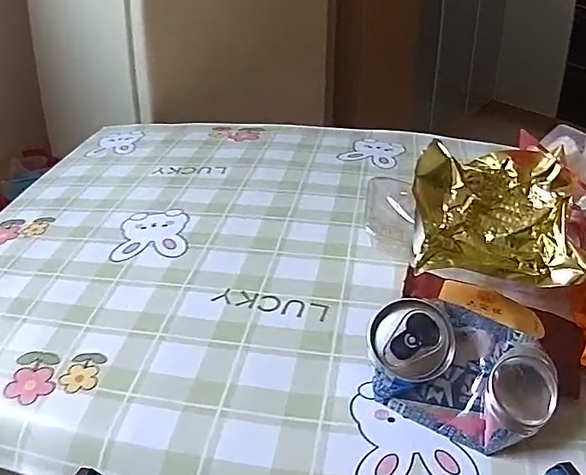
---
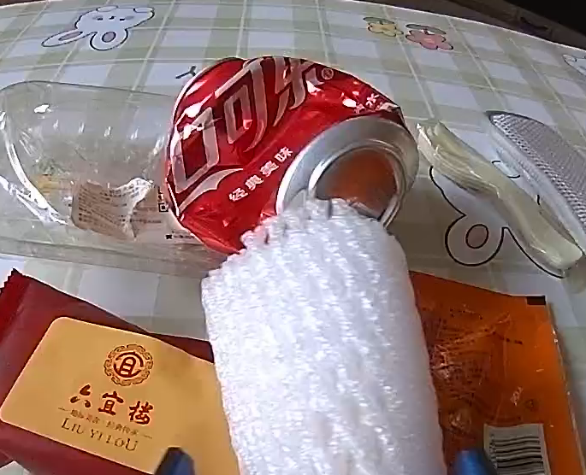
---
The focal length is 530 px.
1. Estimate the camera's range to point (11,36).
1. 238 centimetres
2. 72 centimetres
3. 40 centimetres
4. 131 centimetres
3
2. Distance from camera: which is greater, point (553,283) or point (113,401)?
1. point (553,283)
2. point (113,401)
1
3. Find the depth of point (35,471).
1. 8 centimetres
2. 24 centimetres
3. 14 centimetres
3
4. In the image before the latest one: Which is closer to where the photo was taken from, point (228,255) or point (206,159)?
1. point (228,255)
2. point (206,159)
1
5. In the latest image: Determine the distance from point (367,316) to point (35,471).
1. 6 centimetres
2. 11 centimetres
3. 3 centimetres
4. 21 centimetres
2
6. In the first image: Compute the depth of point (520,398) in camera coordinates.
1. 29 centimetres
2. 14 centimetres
1
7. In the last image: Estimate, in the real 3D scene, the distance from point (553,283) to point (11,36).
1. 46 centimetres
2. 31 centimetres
1
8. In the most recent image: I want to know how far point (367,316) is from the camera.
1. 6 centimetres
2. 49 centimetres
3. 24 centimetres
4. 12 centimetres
4
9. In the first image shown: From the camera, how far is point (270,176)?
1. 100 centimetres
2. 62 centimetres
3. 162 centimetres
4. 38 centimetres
2
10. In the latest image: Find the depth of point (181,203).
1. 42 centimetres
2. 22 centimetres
2
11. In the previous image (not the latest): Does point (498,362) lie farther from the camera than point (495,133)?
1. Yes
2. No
2
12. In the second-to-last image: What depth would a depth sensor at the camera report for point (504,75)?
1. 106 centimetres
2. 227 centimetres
2
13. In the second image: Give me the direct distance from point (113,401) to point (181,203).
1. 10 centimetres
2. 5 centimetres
1
